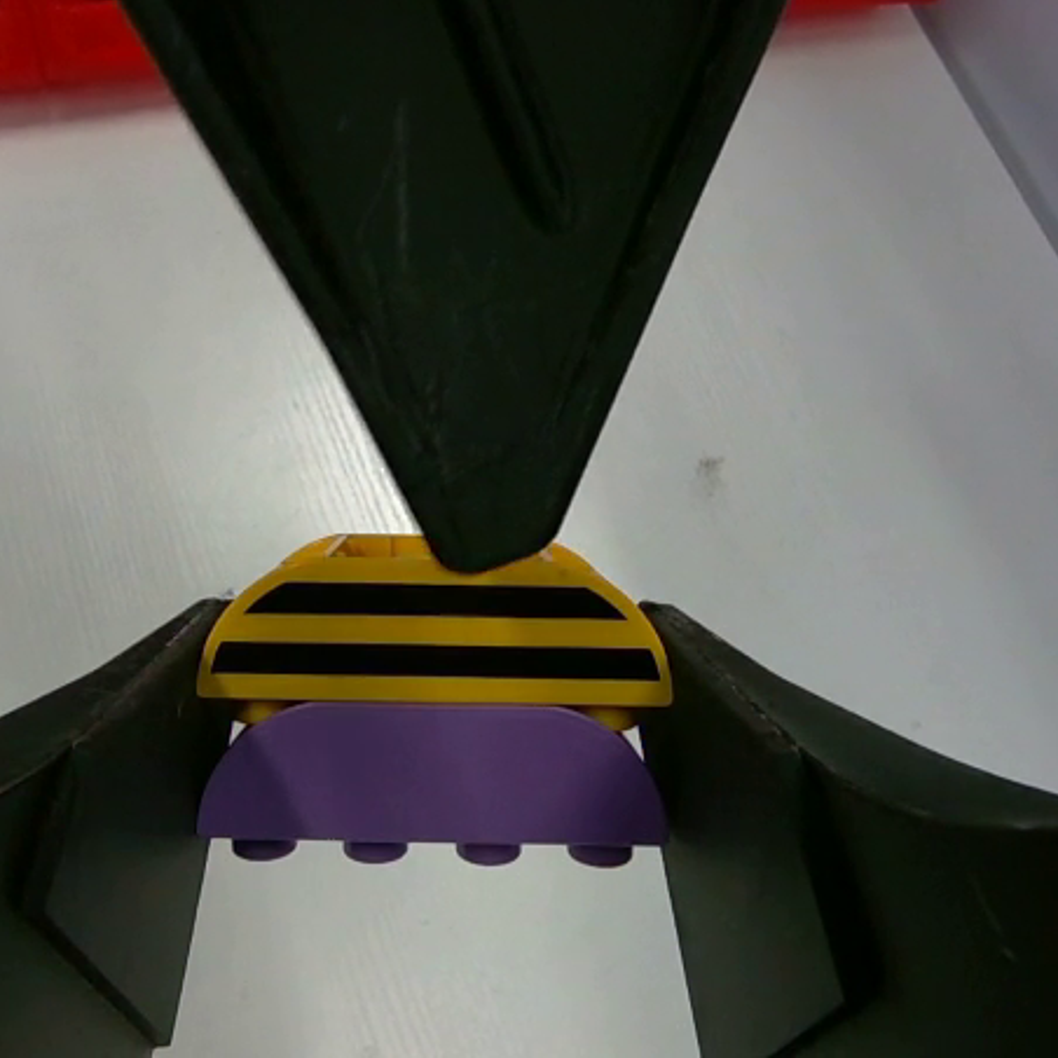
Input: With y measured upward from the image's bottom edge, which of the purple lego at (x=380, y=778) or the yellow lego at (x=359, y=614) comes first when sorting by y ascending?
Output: the purple lego
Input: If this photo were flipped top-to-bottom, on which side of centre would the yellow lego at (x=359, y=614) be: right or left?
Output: left
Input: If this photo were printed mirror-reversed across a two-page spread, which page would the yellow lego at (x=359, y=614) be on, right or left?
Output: right
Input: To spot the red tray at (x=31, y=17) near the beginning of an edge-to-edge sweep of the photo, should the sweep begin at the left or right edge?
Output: left
